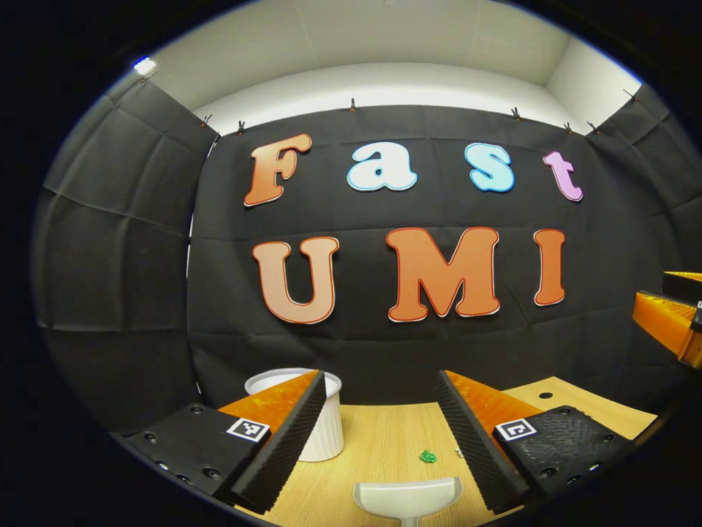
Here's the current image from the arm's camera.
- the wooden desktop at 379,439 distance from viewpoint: 42 centimeters.
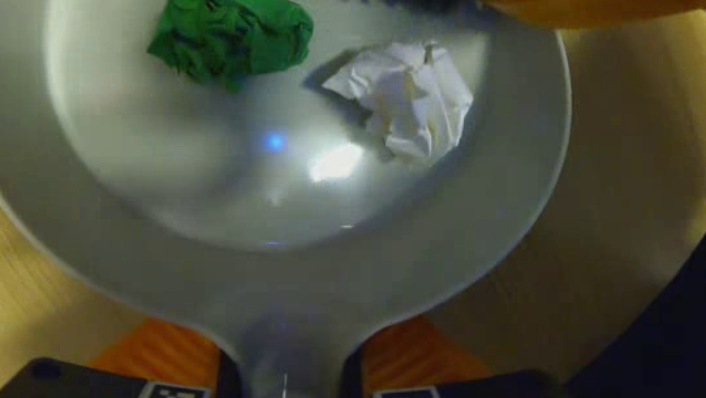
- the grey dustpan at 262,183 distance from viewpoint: 15 centimeters.
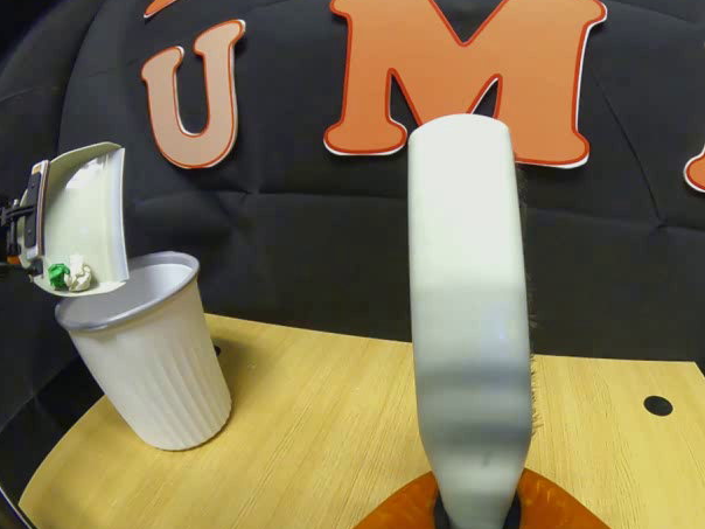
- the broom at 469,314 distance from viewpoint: 10 centimeters.
